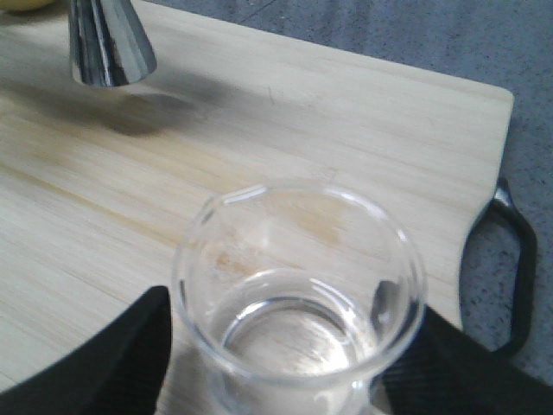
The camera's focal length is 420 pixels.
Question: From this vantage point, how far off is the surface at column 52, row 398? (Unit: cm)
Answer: 6.6 centimeters.

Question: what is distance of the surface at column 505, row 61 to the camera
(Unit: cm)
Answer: The surface at column 505, row 61 sits about 32.6 centimeters away.

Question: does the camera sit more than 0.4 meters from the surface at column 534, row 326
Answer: No

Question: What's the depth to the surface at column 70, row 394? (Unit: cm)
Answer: Around 6.7 centimeters.

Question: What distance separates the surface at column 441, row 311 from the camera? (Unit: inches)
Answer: Maybe 5.5 inches.

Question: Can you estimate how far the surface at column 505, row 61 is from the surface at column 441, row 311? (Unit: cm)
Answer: It comes to 26.2 centimeters.

